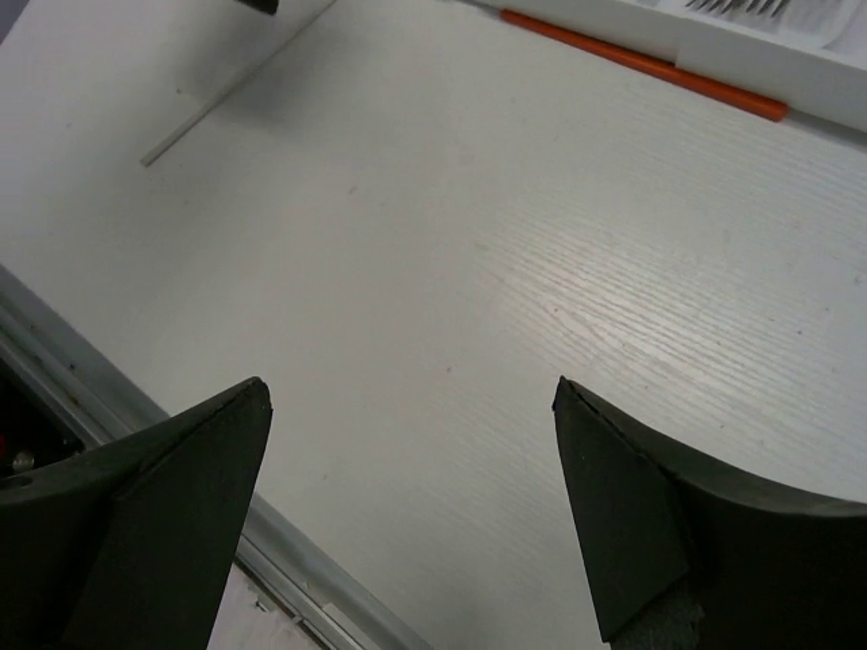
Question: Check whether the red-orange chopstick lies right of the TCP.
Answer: Yes.

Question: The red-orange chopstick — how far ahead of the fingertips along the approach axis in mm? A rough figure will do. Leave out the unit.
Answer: 210

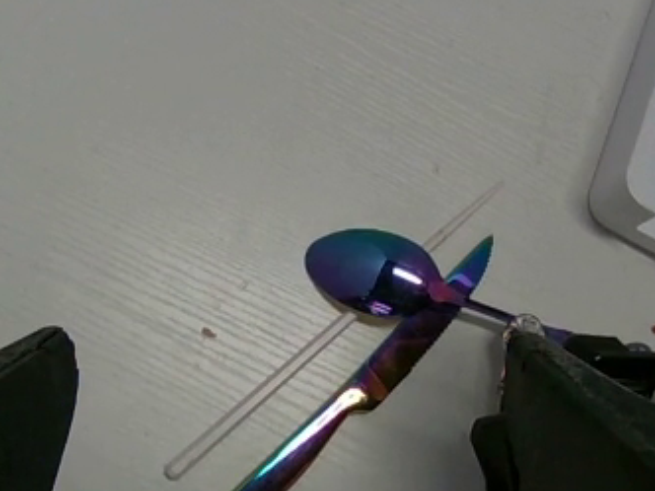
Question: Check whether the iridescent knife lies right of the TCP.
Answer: Yes.

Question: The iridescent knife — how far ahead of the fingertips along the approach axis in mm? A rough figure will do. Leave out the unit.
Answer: 121

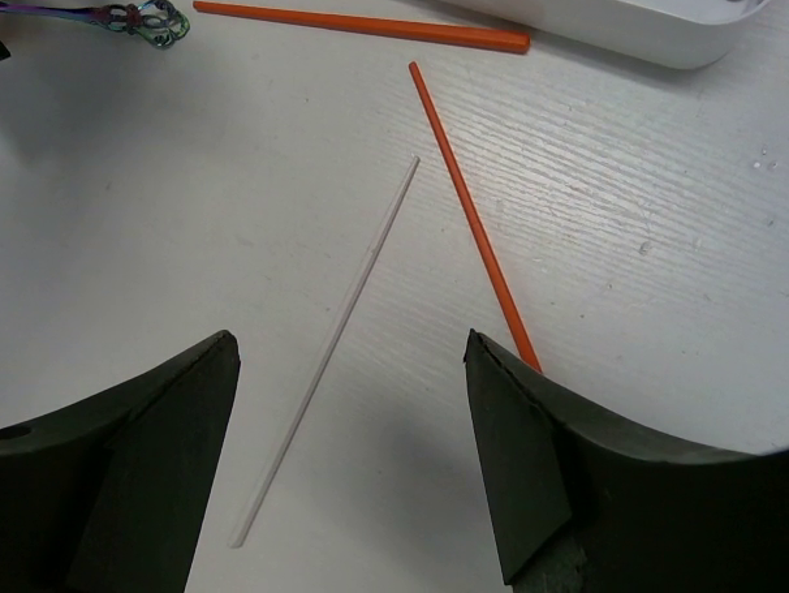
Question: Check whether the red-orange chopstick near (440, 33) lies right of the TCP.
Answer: Yes.

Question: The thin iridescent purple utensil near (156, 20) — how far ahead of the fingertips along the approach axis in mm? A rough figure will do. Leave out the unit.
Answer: 227

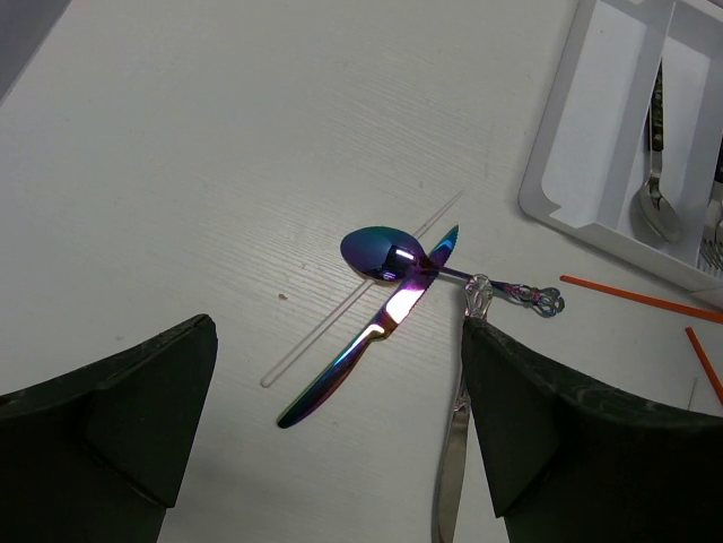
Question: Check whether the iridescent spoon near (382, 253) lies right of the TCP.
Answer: Yes.

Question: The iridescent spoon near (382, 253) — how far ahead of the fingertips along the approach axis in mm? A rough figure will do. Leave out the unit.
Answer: 156

